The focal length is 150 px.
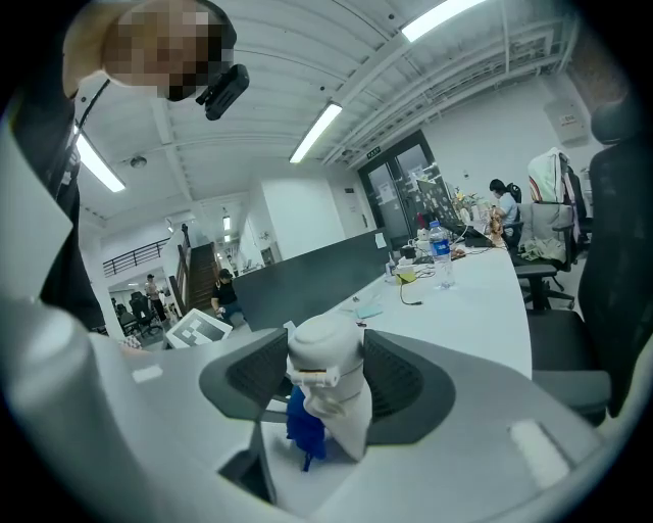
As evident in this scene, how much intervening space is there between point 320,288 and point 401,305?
0.288 m

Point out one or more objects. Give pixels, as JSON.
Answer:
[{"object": "container", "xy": [329, 392]}]

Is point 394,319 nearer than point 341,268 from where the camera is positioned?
Yes

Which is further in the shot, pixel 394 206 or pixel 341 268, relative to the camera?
pixel 394 206

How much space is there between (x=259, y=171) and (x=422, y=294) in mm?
2886

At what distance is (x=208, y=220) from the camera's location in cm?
360.1

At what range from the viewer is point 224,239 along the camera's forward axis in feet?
15.242

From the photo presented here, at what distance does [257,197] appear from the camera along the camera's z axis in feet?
8.818

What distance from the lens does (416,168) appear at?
269.1cm

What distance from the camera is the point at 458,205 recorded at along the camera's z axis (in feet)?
4.364

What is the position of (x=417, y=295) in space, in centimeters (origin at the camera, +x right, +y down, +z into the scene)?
(31.5, 14.1, 48.2)

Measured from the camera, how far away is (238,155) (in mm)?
2100

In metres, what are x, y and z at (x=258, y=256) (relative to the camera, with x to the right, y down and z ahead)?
(-1.891, 0.053, 4.093)

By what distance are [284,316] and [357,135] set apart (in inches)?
118.87

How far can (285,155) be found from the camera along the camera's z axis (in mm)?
2615

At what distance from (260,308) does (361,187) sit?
3.984 m

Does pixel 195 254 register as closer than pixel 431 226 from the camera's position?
No

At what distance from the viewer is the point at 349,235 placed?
331.3 centimetres
